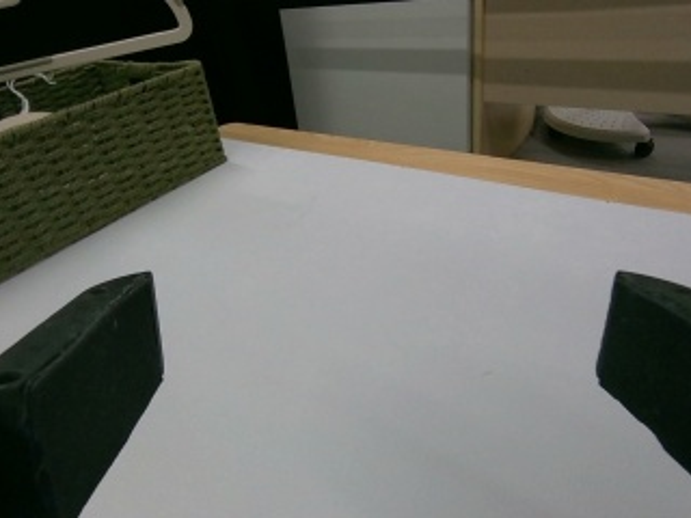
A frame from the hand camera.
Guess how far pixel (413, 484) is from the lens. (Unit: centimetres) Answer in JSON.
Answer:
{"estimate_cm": 21.9}
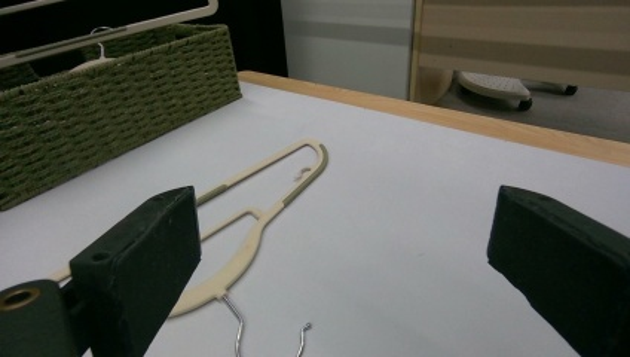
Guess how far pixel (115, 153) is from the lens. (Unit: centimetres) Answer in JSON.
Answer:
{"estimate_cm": 44.4}
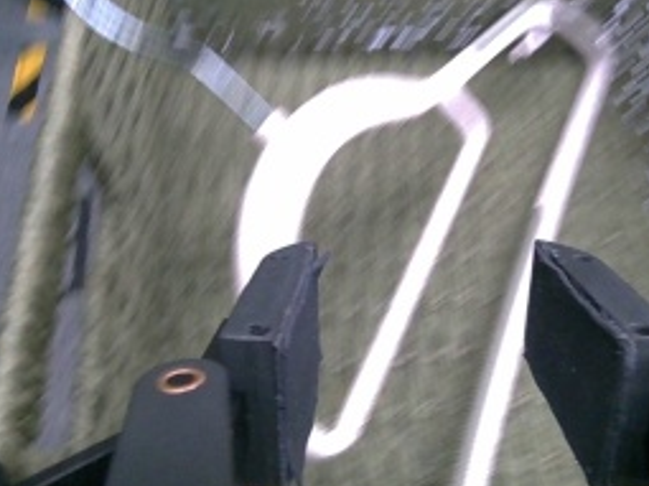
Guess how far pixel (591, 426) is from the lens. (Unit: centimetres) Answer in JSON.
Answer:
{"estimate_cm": 7.6}
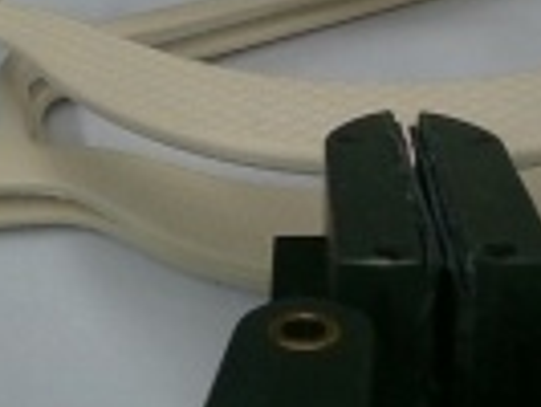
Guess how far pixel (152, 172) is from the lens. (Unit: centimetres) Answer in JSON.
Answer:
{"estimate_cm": 16.9}
